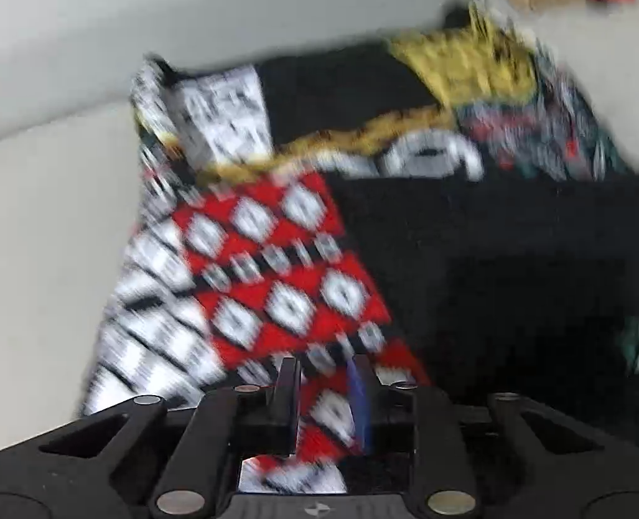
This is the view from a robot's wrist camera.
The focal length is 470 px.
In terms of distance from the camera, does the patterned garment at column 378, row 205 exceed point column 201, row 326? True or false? true
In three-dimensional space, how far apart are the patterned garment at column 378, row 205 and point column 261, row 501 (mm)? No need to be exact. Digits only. 203
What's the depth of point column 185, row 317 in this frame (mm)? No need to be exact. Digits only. 211
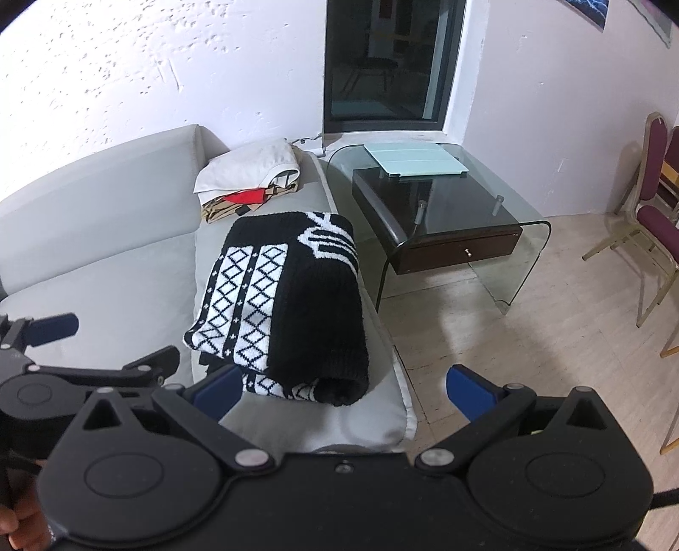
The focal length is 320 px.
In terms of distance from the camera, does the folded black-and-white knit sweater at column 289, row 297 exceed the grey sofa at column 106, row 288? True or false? false
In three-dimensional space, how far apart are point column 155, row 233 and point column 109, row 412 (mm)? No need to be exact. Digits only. 800
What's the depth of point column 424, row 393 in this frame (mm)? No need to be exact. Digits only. 882
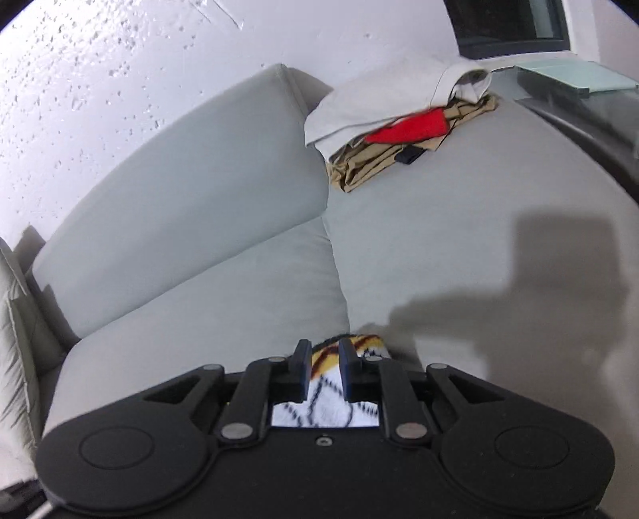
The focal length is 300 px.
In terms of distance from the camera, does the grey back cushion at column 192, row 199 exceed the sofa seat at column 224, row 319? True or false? true
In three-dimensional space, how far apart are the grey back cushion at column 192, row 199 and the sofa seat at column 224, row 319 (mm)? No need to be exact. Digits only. 221
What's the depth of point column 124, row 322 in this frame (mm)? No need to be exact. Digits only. 519
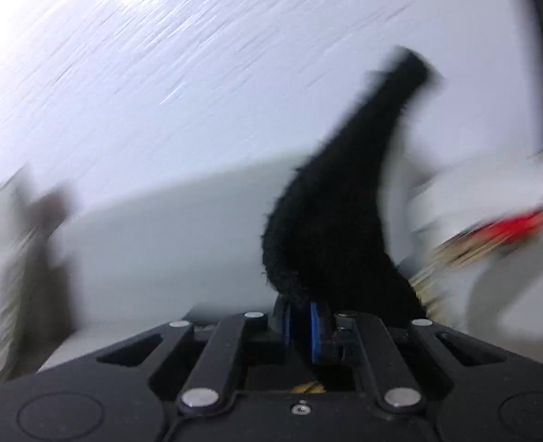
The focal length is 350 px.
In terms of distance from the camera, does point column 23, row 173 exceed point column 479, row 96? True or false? true
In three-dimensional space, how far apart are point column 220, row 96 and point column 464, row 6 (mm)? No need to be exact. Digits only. 564
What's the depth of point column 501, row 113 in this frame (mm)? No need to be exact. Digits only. 608
